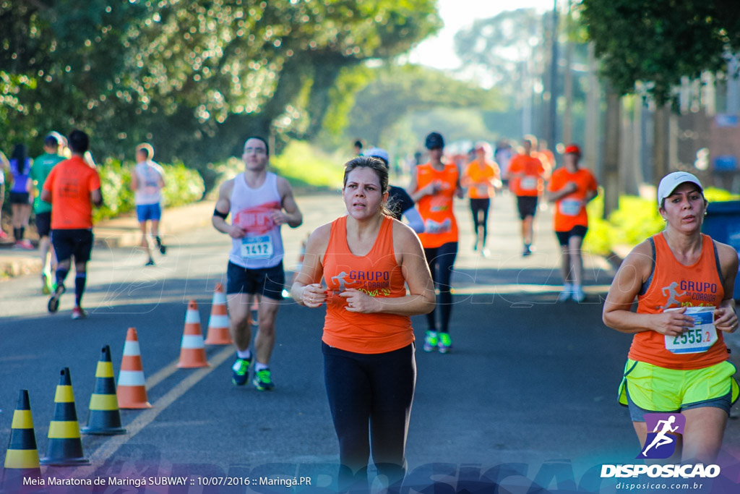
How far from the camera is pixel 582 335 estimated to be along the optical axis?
2136 centimetres

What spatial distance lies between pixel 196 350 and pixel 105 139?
34024 mm

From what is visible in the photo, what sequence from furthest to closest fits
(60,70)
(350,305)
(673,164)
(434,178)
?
(673,164) → (60,70) → (434,178) → (350,305)

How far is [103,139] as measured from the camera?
5081cm

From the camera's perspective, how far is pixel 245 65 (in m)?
67.6

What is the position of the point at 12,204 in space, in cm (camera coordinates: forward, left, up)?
(3728, 641, 76)

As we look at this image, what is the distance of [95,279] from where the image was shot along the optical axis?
1183 inches

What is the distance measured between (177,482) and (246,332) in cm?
480

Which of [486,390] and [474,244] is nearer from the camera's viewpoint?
[486,390]

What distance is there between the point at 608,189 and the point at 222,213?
1350 inches

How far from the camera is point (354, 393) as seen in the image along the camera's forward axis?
902 centimetres

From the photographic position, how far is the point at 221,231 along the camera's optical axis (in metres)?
15.6

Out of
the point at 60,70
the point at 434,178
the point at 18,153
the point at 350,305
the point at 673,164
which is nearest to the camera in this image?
the point at 350,305

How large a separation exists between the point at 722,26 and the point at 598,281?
6.65 metres

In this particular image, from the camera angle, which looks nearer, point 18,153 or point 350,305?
point 350,305

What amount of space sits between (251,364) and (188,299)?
8.18 m

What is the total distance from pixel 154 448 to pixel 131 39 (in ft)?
111

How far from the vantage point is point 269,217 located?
15.7 metres

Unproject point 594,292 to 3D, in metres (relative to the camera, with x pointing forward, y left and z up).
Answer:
(27.55, -2.97, -0.60)

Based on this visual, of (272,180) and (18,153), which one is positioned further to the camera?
(18,153)

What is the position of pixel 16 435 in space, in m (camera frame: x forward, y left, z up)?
(10.64, 1.81, -0.96)

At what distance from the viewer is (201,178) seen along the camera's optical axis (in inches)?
2810

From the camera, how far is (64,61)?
43.9 metres
